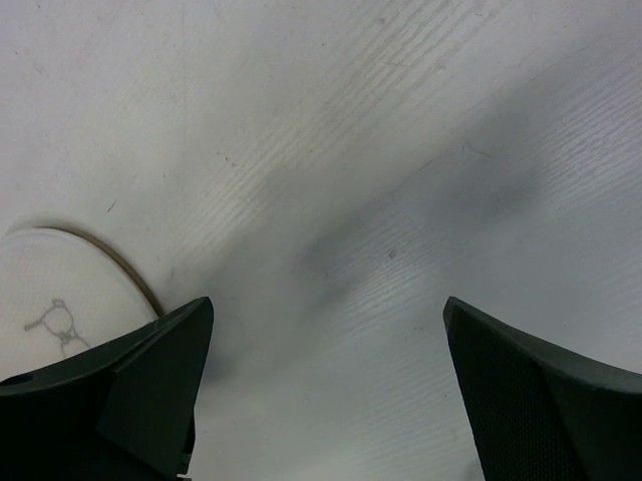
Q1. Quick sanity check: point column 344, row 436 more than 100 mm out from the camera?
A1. Yes

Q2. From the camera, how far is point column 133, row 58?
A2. Close to 206 mm.

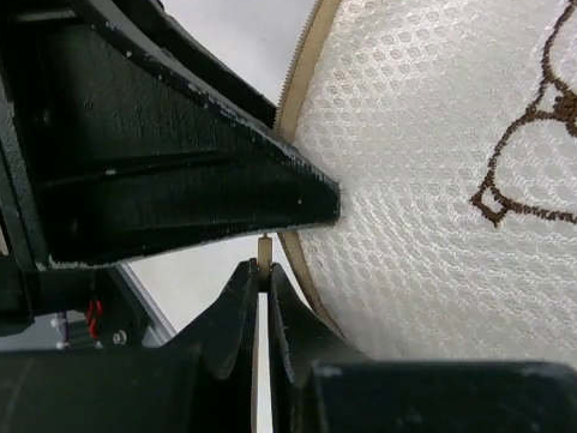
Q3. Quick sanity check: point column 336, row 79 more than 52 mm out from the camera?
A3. Yes

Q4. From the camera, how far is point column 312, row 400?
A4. Close to 36 mm.

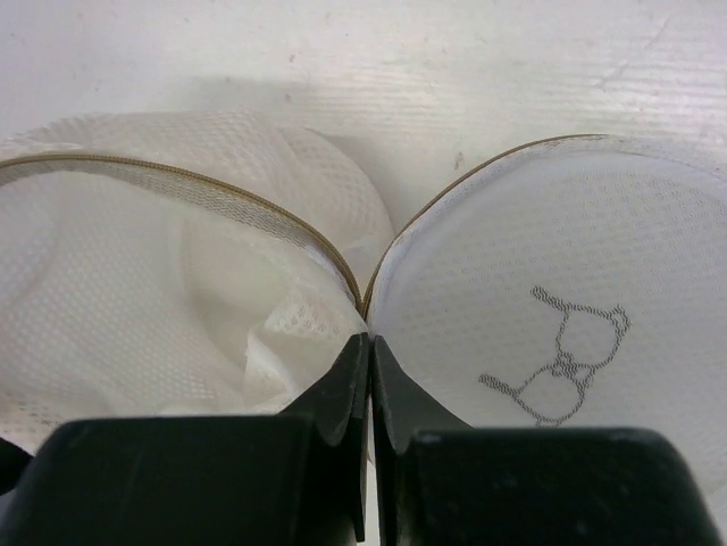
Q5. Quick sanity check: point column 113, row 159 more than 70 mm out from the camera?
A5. Yes

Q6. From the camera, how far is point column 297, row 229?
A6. Close to 153 mm.

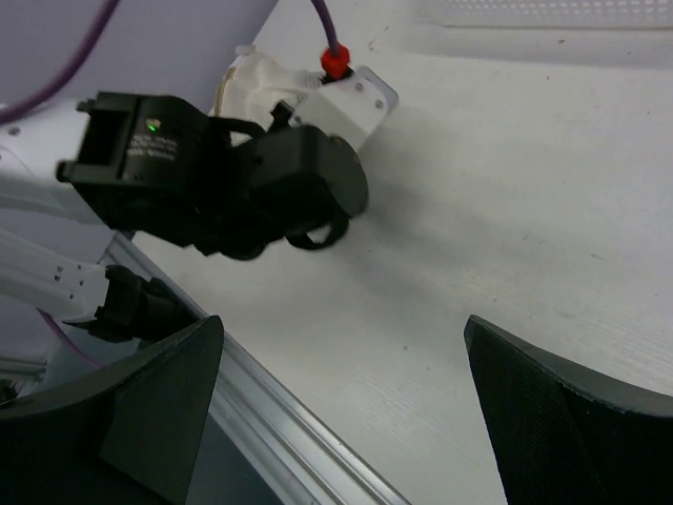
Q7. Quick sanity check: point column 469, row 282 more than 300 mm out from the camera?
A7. Yes

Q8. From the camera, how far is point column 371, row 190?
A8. Close to 514 mm.

